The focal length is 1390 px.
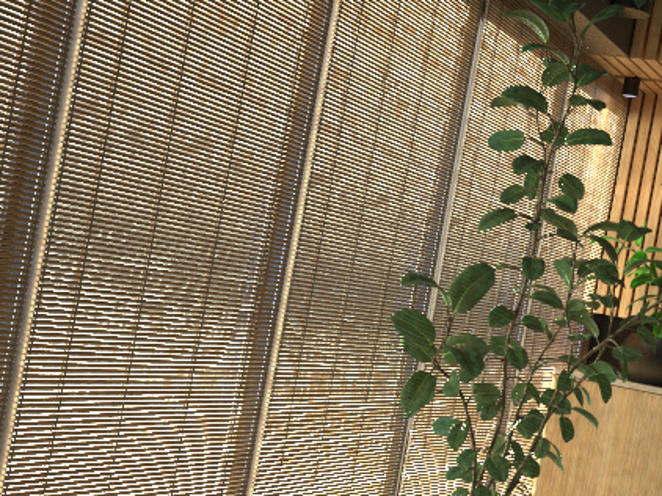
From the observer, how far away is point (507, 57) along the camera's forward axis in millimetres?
6733

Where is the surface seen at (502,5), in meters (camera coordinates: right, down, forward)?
(0.81, -1.14, 6.58)

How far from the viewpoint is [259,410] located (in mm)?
4956

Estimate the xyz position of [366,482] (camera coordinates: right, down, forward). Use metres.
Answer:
(0.15, 1.01, 5.97)

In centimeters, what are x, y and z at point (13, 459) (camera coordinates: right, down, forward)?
(-85, 57, 371)

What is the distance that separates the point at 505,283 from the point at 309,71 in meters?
2.66

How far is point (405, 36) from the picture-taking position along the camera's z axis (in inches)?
221

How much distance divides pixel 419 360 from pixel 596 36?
2267 millimetres

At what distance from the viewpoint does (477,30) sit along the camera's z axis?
6.32 metres

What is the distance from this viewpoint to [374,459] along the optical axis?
6330 millimetres

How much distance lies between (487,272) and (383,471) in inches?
40.1

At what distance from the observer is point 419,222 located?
6.05 meters

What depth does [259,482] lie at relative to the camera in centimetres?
506

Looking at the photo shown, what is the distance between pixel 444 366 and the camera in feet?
21.7

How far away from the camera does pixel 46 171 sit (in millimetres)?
3655

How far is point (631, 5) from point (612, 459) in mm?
2642

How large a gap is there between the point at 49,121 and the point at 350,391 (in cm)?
237
